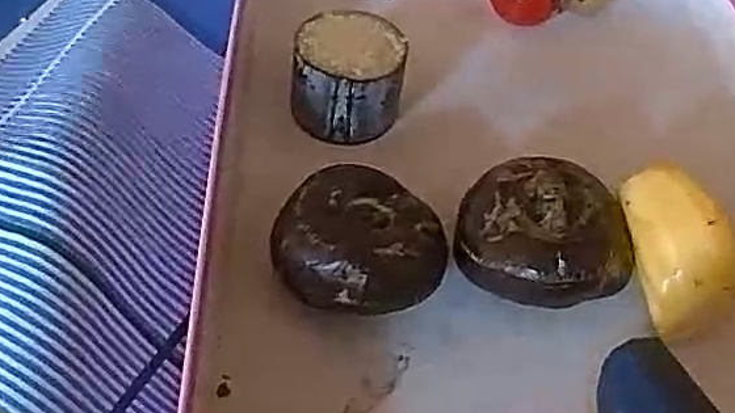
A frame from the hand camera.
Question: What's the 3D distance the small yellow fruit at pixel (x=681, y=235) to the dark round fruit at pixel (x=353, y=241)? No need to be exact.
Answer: 0.09 m

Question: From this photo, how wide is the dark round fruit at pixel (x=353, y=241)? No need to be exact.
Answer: 0.04 m

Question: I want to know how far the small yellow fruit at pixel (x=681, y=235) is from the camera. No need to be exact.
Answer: 0.19 m

